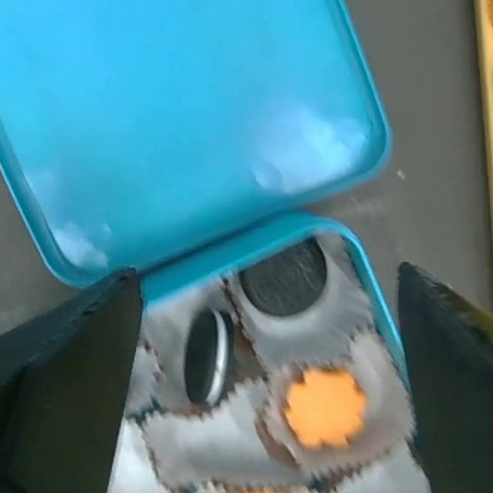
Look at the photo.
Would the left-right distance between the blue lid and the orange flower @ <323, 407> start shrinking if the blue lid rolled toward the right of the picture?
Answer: Yes
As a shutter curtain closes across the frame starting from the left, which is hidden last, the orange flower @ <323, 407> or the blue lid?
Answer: The orange flower
